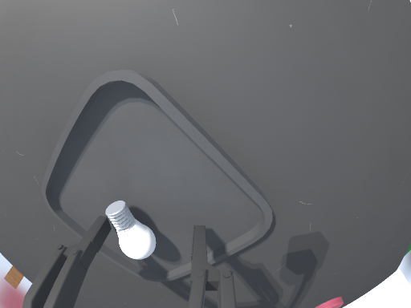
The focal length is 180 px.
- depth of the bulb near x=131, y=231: 11.3 cm
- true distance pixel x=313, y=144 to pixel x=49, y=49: 20.3 cm
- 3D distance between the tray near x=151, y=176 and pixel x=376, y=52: 19.3 cm
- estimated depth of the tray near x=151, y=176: 11.9 cm
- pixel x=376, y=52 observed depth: 7.9 cm
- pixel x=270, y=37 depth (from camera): 8.6 cm
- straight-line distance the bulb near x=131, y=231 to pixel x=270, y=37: 15.3 cm
